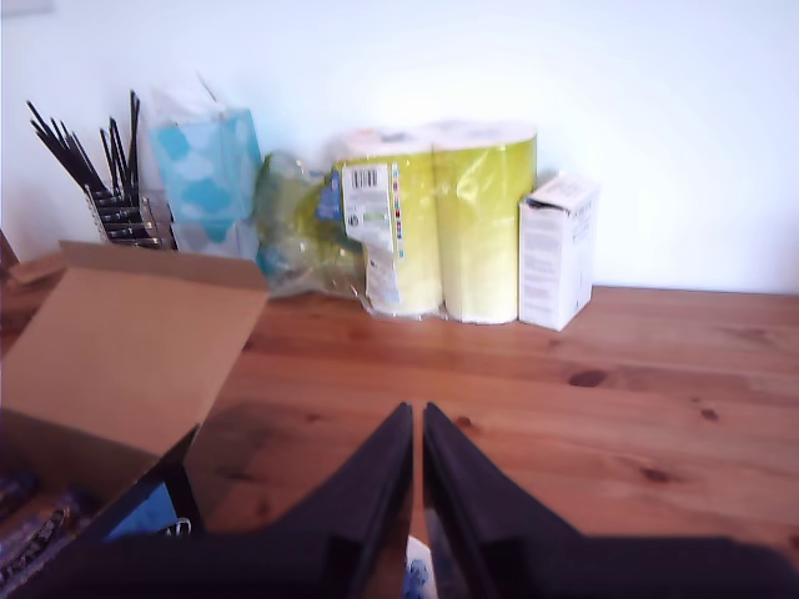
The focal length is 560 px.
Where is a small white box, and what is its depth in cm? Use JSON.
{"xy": [558, 212], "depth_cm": 59.5}
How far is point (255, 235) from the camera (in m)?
0.77
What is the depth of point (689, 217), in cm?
68.3
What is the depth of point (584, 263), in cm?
66.9
